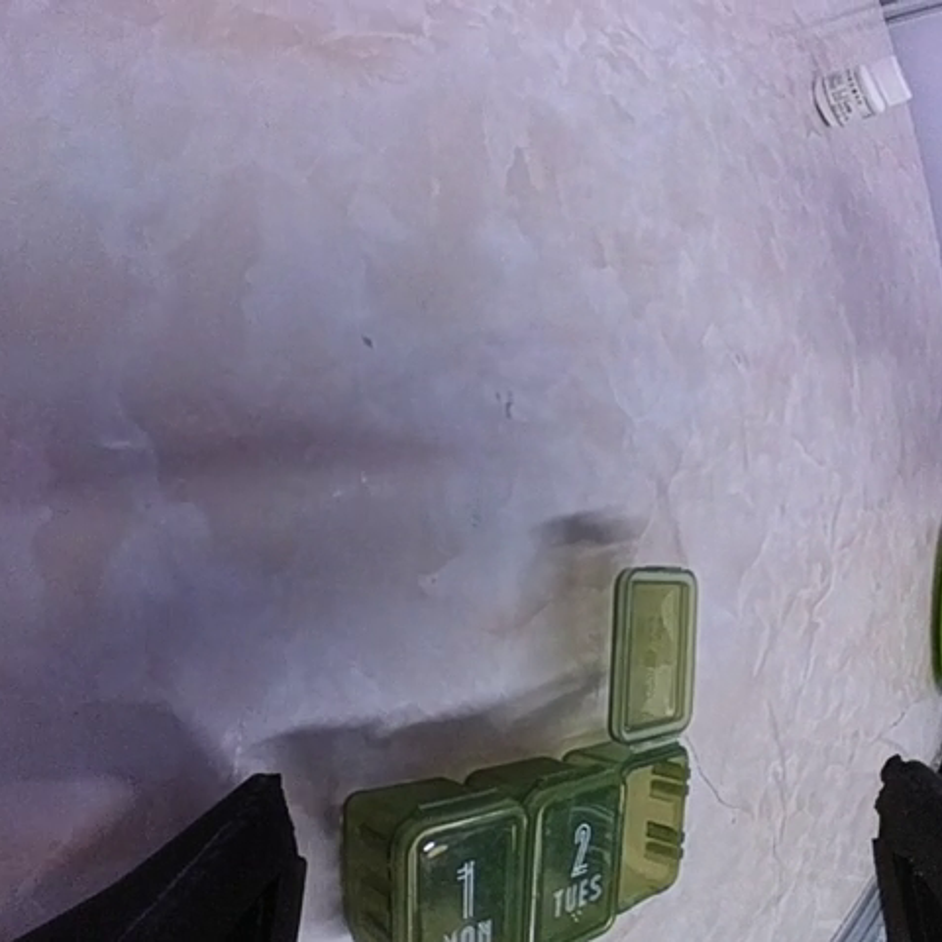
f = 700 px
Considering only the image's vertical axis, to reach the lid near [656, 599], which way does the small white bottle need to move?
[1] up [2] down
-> [2]
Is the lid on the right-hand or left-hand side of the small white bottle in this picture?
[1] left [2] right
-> [1]
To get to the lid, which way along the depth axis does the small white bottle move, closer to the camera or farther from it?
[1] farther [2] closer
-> [2]
